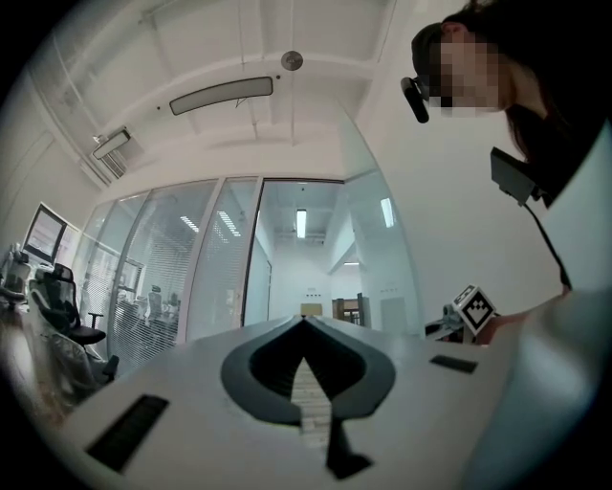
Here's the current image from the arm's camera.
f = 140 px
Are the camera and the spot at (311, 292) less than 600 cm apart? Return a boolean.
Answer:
True
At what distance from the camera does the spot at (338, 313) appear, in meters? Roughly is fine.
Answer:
3.30
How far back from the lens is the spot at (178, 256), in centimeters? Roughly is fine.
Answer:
104
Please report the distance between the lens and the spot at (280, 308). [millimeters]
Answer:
4253
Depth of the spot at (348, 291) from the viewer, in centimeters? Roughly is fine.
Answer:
452
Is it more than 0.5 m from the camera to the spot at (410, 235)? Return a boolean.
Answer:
True
